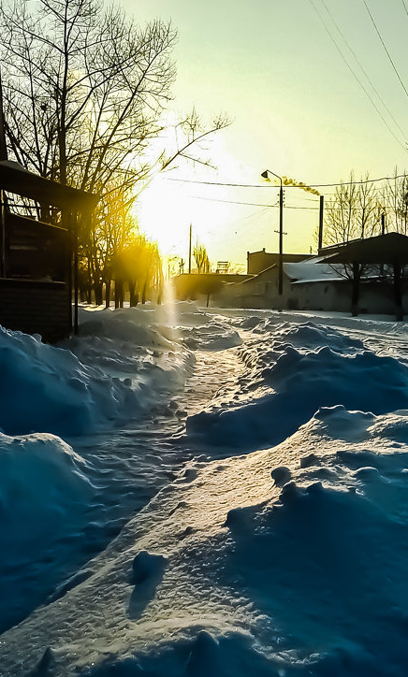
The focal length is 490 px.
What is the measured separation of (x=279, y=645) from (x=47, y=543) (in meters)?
1.43

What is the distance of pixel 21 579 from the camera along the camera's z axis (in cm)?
218

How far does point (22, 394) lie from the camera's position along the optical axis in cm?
450

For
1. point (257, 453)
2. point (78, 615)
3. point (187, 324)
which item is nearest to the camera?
point (78, 615)

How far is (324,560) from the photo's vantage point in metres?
1.85

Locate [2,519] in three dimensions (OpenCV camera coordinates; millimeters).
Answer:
(-1032, 927, 2506)

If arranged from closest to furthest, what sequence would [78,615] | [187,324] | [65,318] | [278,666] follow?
1. [278,666]
2. [78,615]
3. [65,318]
4. [187,324]

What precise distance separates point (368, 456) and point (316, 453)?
0.32m

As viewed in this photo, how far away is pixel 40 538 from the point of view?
8.24 ft

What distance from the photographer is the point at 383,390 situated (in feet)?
15.9

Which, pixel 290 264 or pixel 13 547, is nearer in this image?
pixel 13 547

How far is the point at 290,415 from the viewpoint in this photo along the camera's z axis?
4.63 metres

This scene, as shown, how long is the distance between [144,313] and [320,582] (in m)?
13.5

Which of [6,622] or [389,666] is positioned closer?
[389,666]

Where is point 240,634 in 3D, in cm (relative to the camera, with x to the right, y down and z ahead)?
(11, 90, 148)

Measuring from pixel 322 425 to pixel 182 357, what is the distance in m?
5.90

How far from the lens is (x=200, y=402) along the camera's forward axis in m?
5.75

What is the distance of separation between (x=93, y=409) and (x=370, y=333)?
12.6 metres

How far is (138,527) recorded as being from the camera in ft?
8.40

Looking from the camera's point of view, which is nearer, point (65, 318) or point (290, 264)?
point (65, 318)

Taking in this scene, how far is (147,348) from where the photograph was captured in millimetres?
9404

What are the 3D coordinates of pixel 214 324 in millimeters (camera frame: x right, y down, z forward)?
(397, -529, 18003)

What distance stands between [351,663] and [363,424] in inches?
84.1
